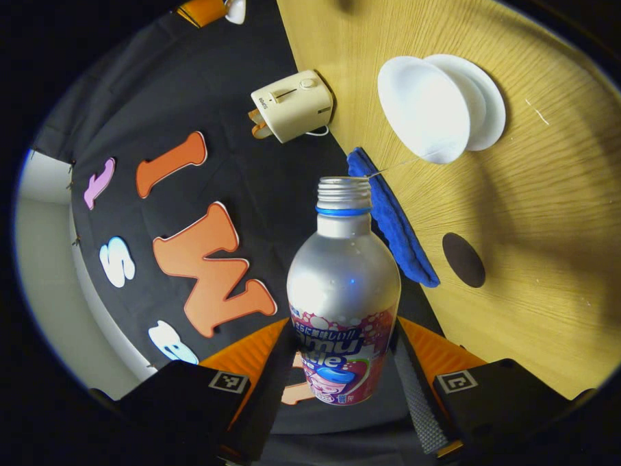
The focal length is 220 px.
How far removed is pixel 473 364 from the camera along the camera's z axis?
62 mm

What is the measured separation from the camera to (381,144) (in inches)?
12.76

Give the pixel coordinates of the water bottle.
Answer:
(343, 298)

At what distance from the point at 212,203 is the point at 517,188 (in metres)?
0.66

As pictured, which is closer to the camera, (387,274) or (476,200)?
(387,274)

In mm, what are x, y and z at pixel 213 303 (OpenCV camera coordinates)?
(-298, 237, 581)

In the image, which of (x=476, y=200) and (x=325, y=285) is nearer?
(x=325, y=285)

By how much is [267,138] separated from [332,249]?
0.62 metres

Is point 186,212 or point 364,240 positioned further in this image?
point 186,212

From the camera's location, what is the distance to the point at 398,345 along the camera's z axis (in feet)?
0.35

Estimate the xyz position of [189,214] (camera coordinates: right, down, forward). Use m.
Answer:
(-0.374, -0.065, 0.601)

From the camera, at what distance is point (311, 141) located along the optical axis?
597mm

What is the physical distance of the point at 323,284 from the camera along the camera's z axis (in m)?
0.10

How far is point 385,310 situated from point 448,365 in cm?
4.7

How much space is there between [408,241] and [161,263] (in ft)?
2.38

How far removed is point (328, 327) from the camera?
0.315 ft

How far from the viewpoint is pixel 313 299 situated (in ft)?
0.32

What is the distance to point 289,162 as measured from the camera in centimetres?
59.7
